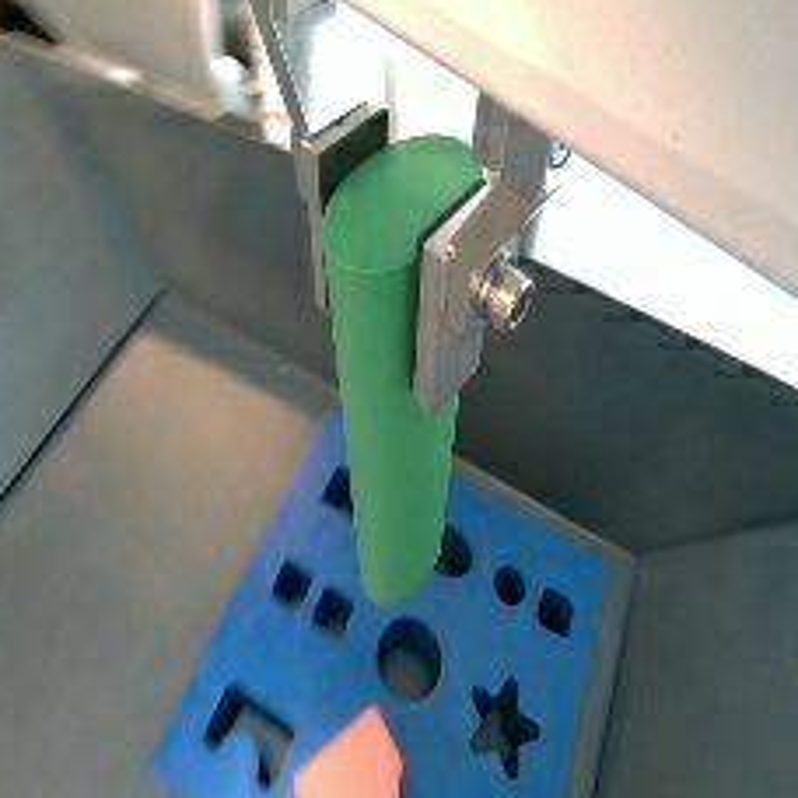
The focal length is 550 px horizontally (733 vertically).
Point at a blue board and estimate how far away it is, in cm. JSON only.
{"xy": [477, 677], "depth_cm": 35.4}
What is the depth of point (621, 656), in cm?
41.0
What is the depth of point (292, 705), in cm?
34.4
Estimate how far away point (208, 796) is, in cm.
32.2
